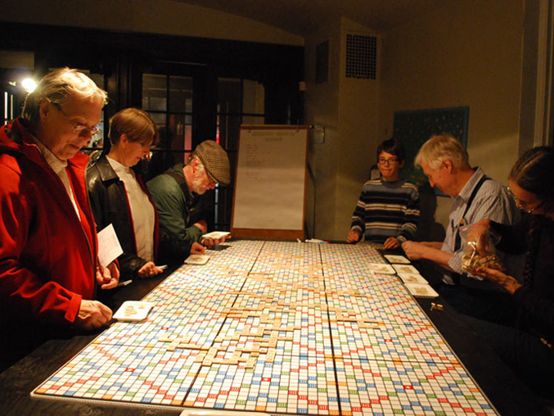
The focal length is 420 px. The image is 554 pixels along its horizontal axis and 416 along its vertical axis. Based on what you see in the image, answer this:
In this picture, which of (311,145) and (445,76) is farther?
(311,145)

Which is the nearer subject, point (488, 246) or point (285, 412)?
point (285, 412)

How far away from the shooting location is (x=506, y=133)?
301 cm

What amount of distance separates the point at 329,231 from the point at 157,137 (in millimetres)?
2666

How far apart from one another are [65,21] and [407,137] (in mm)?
3736

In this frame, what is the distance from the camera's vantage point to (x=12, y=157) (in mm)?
1332

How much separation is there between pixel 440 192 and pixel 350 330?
2567 mm

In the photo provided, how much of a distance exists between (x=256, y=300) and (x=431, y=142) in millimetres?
1624

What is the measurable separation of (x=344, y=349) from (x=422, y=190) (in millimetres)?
2964

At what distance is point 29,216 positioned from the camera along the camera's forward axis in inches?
52.7

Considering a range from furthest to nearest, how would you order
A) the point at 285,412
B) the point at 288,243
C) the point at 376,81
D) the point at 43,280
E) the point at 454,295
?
1. the point at 376,81
2. the point at 288,243
3. the point at 454,295
4. the point at 43,280
5. the point at 285,412

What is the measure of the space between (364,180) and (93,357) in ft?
12.3

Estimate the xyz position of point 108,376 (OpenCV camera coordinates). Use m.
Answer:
(-0.46, 0.46, 1.13)

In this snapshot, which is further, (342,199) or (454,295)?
(342,199)

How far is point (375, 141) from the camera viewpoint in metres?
4.58

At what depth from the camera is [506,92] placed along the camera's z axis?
3000mm

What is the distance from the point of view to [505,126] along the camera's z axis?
9.92 feet

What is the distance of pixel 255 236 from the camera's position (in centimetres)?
412

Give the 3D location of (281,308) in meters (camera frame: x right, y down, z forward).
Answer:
(0.02, 0.40, 1.67)

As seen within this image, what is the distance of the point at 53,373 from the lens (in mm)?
1140

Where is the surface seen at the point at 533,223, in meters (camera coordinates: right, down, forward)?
(1.18, 0.07, 1.92)

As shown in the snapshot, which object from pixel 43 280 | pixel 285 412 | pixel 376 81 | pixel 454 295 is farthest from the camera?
pixel 376 81

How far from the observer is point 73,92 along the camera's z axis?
146 centimetres
